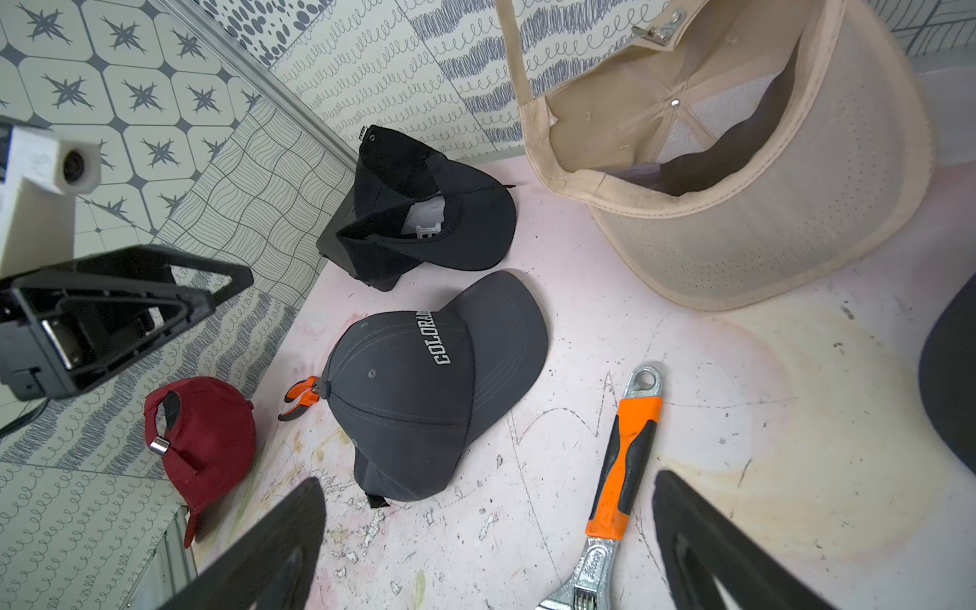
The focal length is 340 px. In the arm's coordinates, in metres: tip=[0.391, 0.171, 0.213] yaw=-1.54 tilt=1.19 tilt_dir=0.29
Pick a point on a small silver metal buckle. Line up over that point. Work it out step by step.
Small silver metal buckle: at (659, 34)
Spot straight below the gripper: (643, 542)
Error right in the picture ≈ 0.112 m
Error up in the picture ≈ 0.264 m
Picture right, in the arm's axes = (cos(yaw), sin(yaw)) = (cos(-1.54), sin(-1.54)) = (0.031, -1.000)
Picture up, in the arm's axes = (-sin(yaw), cos(yaw)) = (1.000, 0.031)
Move = error right × picture right + error up × picture up = 0.112 × (0.031, -1.000) + 0.264 × (1.000, 0.031) = (0.267, -0.104) m
Target = tip + move = (0.391, 0.171) + (0.267, -0.104) = (0.658, 0.067) m
Distance to move = √(0.267² + (-0.104)²) = 0.287 m
Lined up before moving (within 0.02 m)? 0.287 ≥ 0.02, so no
